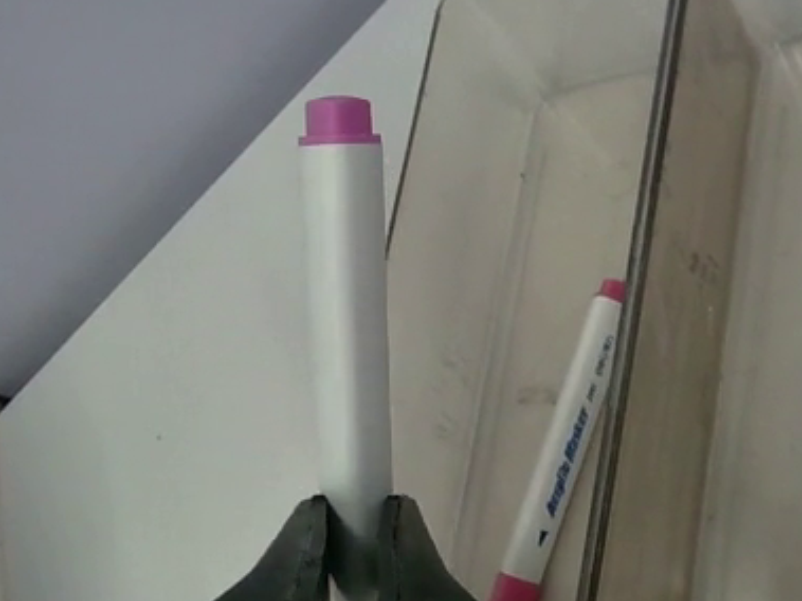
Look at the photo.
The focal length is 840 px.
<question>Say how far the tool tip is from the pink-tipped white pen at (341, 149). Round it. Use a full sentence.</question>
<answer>The gap between the jaw tips and the pink-tipped white pen at (341, 149) is about 6 cm.</answer>
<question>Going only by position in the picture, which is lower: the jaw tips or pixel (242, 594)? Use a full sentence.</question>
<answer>In the picture, pixel (242, 594) appears lower than the jaw tips.</answer>
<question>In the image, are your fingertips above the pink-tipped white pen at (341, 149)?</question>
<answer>No.</answer>
